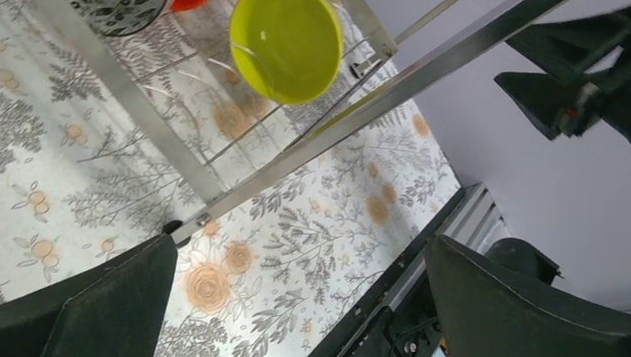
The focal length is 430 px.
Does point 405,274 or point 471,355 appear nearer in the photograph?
point 471,355

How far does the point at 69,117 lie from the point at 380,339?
37.3 cm

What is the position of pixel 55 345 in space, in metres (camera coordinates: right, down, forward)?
(-0.047, 0.030, 0.076)

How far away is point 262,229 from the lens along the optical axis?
0.419m

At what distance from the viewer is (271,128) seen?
0.475m

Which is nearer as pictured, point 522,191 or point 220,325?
point 220,325

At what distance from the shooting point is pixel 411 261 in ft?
1.842

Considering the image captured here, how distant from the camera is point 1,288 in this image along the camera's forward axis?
0.874 ft

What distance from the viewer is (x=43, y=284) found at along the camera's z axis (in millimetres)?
283

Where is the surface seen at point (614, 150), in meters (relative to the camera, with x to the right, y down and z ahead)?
(0.448, -0.041, 0.647)

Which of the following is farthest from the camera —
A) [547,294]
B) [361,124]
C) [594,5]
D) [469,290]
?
[594,5]

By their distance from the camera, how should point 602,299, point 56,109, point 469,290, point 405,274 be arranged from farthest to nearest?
point 602,299, point 405,274, point 56,109, point 469,290

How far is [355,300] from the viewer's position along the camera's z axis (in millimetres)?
470

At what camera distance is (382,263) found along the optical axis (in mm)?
521

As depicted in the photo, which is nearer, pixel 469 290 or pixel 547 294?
pixel 547 294

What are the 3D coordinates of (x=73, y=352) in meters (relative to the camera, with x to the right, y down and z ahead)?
(-0.047, 0.034, 0.082)

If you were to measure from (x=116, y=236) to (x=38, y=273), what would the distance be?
0.189 feet

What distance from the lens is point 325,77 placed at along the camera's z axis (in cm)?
39.7

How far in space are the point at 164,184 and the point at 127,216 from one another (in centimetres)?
4.3

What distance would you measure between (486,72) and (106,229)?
617 mm

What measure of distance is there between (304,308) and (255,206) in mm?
111

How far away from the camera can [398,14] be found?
744 mm

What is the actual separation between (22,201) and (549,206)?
2.443 ft
